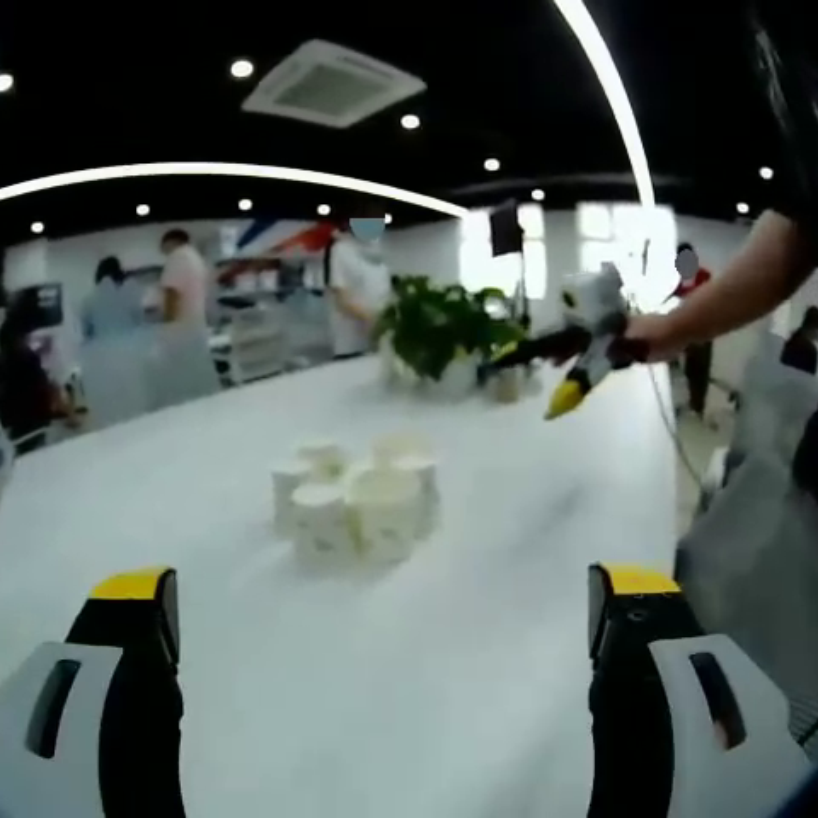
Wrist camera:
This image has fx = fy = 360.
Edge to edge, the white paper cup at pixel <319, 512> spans 6.0 cm.
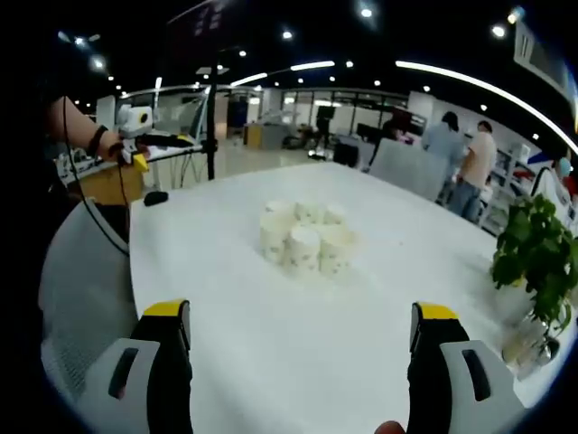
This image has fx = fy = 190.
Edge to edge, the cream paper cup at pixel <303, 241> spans 5.6 cm.
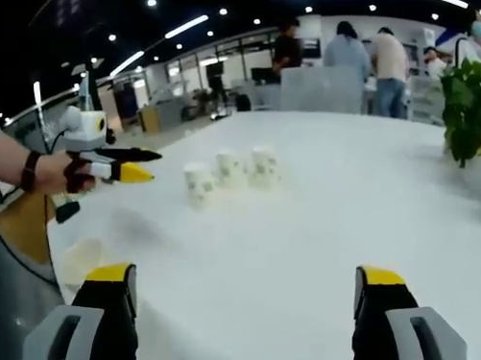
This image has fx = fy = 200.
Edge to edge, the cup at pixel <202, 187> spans 5.7 cm.
